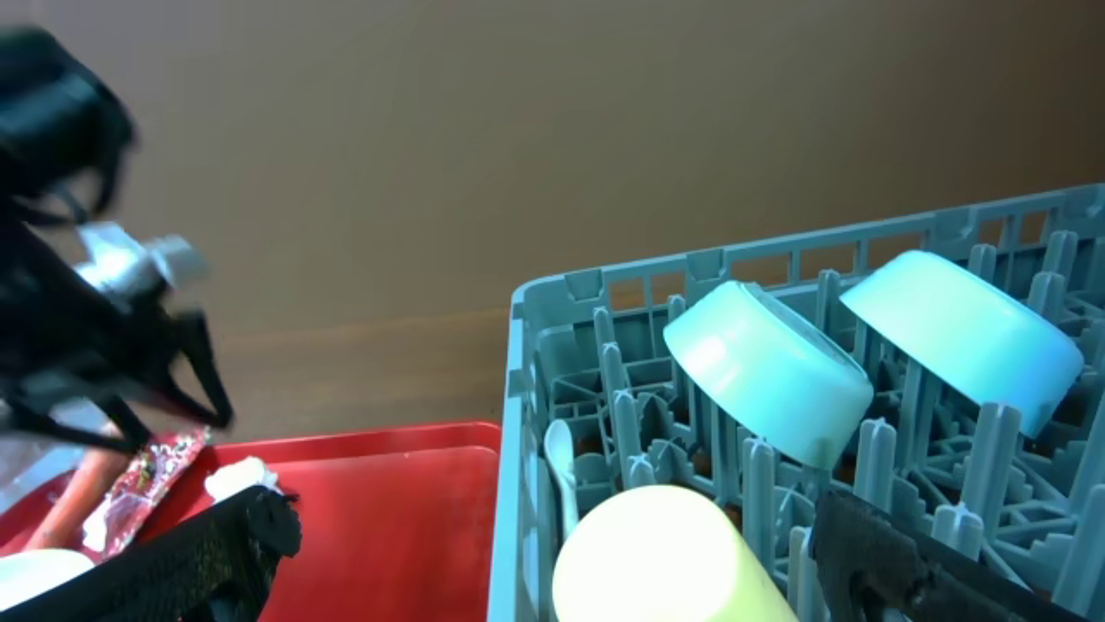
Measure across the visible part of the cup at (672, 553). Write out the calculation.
Physical size: about 5.5 cm
Endpoints: (560, 553), (753, 553)
Size in pixels = 753 - 560 = 193 px
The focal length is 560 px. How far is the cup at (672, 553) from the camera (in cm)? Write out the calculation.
Depth = focal length * physical size / size in pixels = 560 * 5.5 / 193 = 16.0 cm
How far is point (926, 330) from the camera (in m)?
0.272
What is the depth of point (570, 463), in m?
0.336
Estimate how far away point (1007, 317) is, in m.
0.259
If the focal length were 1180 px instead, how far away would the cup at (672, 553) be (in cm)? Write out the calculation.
Depth = focal length * physical size / size in pixels = 1180 * 5.5 / 193 = 33.6 cm
